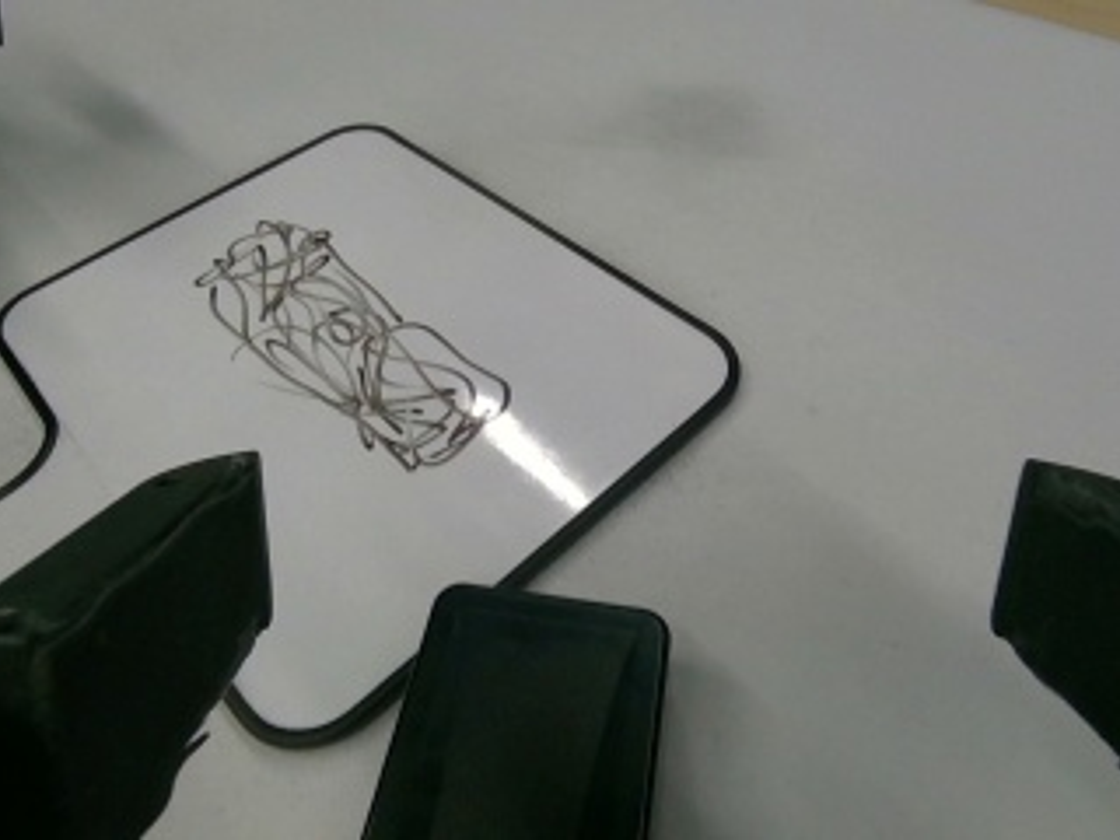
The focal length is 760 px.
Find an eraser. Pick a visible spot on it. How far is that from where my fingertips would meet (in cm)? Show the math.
Where the fingertips would meet: at (611, 464), depth ≈ 11.2 cm
Eraser: at (519, 736), depth ≈ 13.7 cm
Ahead = object depth - fingertip depth = 13.7 - 11.2 = 2.5 cm
Right of the fingertips ≈ -1.5 cm
Down from the fingertips ≈ 5.1 cm
Straight-line distance = √(ahead² + right² + down²) = √(2.5² + (-1.5)² + 5.1²) = 5.9 cm
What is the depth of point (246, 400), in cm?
22.5
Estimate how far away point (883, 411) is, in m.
0.209
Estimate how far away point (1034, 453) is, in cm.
19.7
